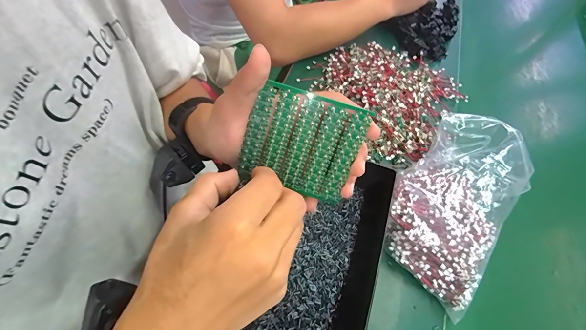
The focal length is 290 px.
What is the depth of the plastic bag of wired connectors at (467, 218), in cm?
34.8
